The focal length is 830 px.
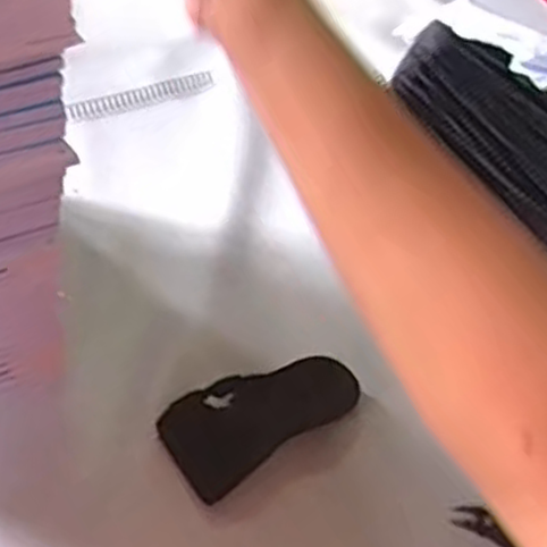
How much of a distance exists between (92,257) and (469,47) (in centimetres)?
37.3

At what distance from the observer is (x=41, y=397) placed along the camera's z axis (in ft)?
1.66

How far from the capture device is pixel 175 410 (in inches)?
19.63

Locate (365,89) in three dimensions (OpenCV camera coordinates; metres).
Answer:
(0.033, -0.066, 0.293)

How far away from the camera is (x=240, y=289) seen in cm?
58.5

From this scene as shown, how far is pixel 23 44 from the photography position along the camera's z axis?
0.36 meters

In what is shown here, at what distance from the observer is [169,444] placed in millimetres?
488

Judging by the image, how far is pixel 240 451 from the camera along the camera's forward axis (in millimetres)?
492

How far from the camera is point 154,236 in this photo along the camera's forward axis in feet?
2.04

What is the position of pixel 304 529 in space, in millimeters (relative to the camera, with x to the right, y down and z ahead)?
(14, 133, 476)

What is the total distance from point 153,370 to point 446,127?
0.34 m

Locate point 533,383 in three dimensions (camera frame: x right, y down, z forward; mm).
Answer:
(85, 34, 294)

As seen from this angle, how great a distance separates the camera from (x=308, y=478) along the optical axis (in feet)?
1.61

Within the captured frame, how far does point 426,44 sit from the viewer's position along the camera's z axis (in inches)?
28.62
